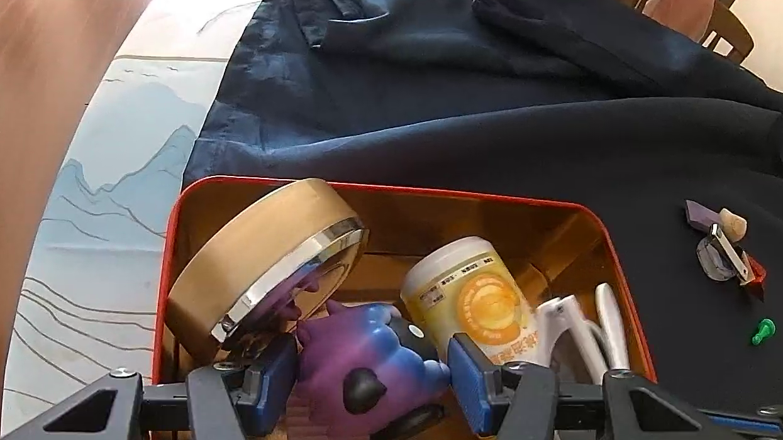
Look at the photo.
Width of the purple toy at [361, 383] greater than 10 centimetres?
No
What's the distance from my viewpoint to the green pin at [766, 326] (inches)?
10.6 inches
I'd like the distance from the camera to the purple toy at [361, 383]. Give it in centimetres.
12.5 centimetres
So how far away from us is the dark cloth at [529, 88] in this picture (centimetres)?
34.3 centimetres
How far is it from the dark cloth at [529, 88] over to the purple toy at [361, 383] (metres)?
0.295 metres
